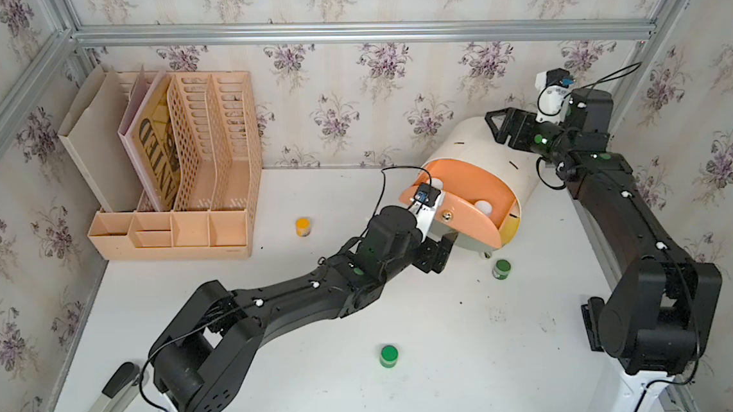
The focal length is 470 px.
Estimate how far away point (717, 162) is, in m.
0.854
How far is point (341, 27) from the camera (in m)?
0.987
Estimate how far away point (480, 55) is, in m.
1.049
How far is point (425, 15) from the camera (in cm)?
97.7
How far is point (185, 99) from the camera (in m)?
1.088
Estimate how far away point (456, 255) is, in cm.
104.5
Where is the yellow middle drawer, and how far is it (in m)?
(511, 225), 0.913 m
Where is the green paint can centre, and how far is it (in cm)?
(389, 353), 88.0 cm
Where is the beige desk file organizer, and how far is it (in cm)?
(211, 216), 101.8 cm
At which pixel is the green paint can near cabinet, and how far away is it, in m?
(500, 271), 1.002 m
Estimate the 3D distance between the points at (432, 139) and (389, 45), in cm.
28.2
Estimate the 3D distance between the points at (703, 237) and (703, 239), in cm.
0.3
